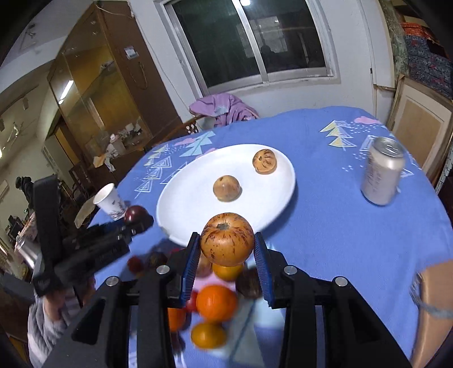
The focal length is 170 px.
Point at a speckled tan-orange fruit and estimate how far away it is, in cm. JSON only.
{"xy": [227, 242], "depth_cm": 10.5}
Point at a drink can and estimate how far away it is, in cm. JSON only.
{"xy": [376, 182], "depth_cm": 17.8}
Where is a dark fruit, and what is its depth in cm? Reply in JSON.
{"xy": [247, 285], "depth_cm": 17.8}
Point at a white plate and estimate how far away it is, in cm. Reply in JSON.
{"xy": [187, 202], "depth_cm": 34.7}
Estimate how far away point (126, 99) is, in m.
1.003
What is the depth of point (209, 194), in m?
0.340
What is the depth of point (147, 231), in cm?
33.0
